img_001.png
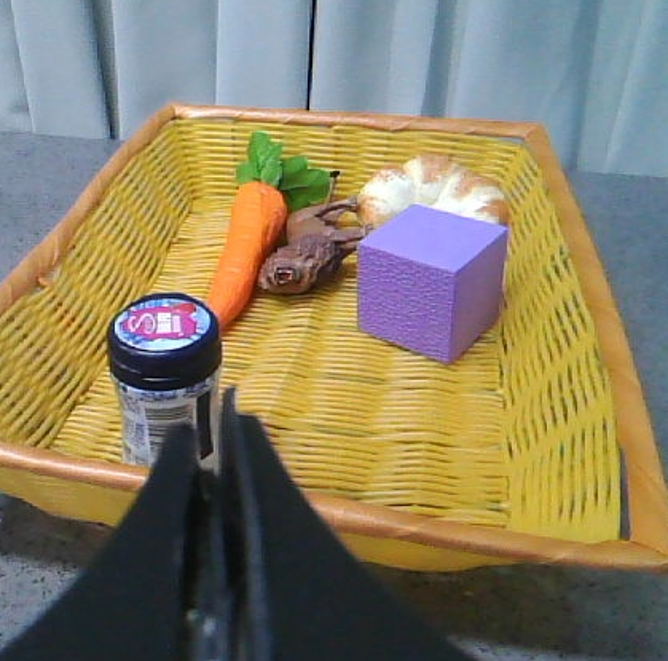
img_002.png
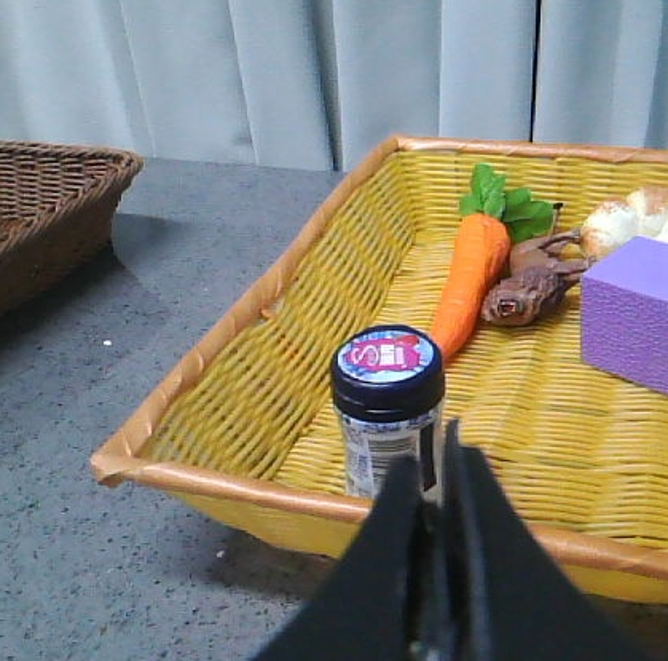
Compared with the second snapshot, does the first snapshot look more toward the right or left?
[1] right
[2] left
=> [1]
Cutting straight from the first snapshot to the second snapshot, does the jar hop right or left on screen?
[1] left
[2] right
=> [2]
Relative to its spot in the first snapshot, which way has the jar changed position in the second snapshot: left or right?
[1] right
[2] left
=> [1]
